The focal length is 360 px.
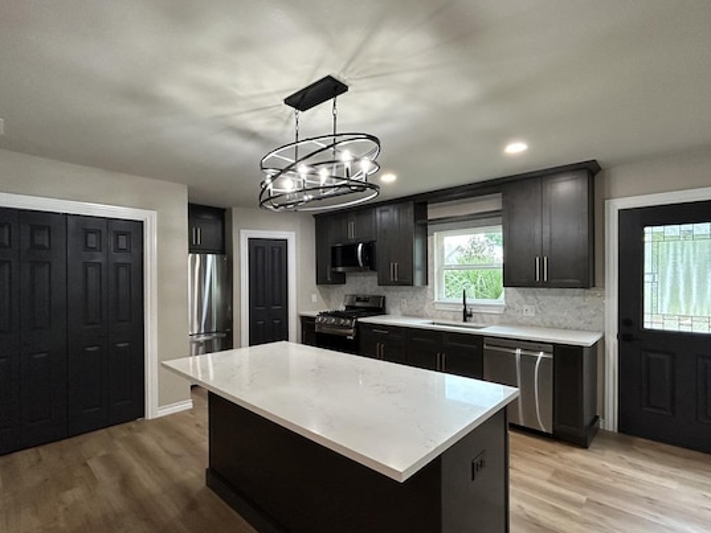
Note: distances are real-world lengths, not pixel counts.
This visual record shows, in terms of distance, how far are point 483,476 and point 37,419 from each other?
3.67 m

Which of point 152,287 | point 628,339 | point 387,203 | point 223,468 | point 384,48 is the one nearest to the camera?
point 384,48

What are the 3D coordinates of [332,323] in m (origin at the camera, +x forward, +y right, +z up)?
(4.92, -0.30, -0.77)

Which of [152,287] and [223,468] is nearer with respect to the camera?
[223,468]

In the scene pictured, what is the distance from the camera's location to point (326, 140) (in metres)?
2.66

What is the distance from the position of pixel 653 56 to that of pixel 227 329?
4.93 metres

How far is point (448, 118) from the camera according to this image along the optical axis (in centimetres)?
235

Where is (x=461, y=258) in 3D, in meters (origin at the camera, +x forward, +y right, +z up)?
(4.45, 1.31, 0.09)

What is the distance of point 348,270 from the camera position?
538 cm

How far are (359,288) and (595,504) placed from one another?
3.83 m

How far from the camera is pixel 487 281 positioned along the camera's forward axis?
13.7ft

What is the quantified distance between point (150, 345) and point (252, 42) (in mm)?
3275

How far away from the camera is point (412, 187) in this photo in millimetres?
4180

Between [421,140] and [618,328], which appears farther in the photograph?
[618,328]

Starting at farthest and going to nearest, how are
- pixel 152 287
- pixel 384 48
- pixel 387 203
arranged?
pixel 387 203
pixel 152 287
pixel 384 48

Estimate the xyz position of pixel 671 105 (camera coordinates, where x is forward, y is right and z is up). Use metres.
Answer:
(2.12, 1.87, 0.95)

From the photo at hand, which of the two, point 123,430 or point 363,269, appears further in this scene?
point 363,269

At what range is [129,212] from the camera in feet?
12.2

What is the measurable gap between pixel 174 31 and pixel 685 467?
13.8ft

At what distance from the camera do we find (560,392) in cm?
306

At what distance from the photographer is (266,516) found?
205cm

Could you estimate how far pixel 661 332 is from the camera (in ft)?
9.99

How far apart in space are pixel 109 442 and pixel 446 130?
3.83m
